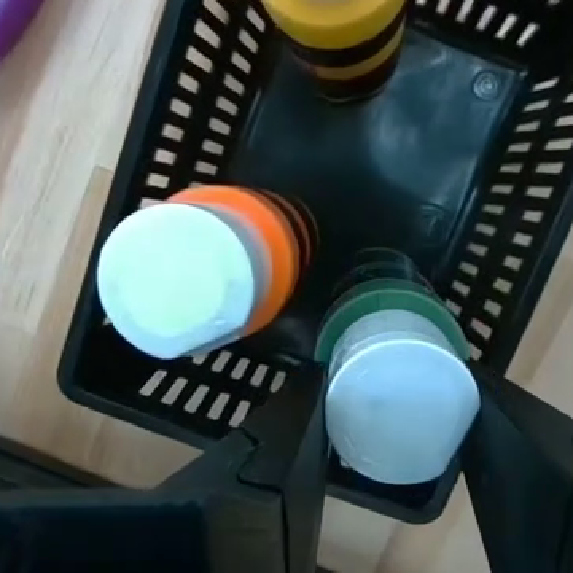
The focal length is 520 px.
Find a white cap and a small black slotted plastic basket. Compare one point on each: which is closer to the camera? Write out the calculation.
White cap: at (174, 261), depth ≈ 8.2 cm
Small black slotted plastic basket: at (440, 172), depth ≈ 17.6 cm
Compare the depths: 8.2 < 17.6
Closer to the camera: white cap
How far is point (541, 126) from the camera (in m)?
0.151
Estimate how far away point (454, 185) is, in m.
0.177
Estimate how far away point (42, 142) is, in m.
0.177
